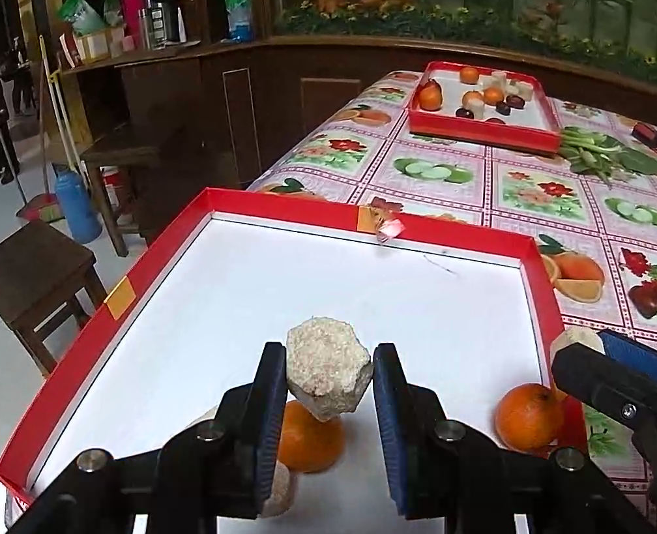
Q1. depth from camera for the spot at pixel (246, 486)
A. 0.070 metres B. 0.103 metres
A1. A

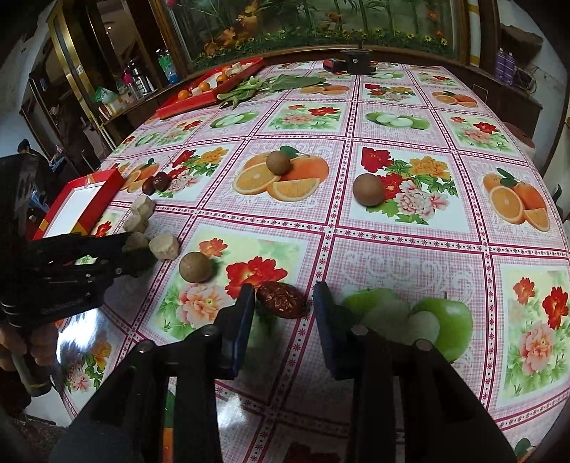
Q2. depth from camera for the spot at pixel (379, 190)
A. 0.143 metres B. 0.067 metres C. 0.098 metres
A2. A

